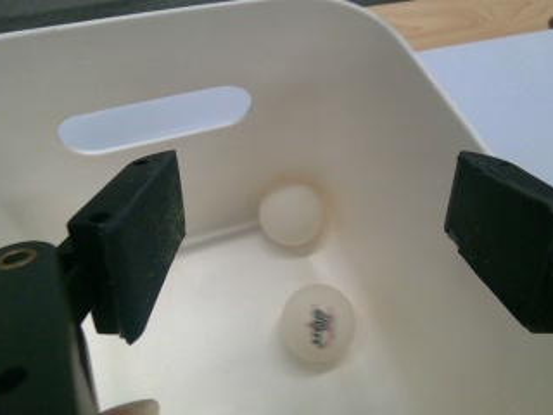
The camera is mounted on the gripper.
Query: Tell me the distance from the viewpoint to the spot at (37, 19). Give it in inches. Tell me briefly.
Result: About 54.8 inches.
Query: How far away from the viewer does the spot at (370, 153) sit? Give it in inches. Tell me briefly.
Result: Maybe 6.8 inches.
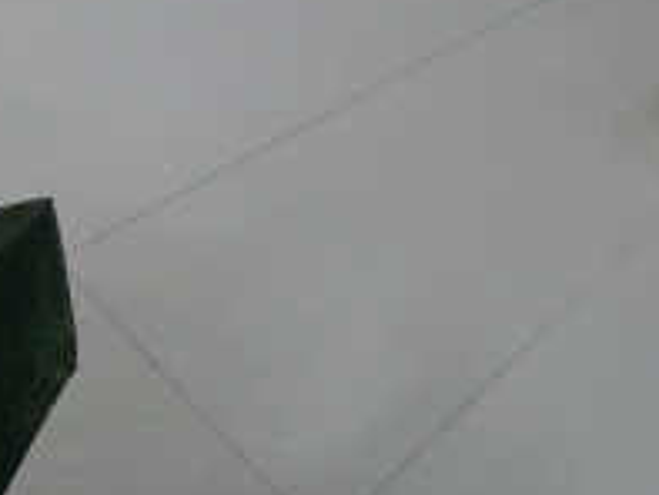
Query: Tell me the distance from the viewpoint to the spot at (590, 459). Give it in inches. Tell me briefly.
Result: About 6.0 inches.
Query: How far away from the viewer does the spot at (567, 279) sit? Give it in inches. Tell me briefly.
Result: Maybe 7.4 inches.
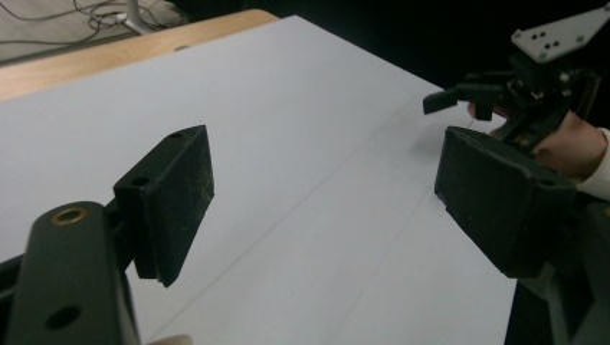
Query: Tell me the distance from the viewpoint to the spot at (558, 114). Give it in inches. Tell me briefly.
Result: About 12.0 inches.
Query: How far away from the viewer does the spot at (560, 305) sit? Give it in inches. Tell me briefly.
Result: Maybe 2.7 inches.
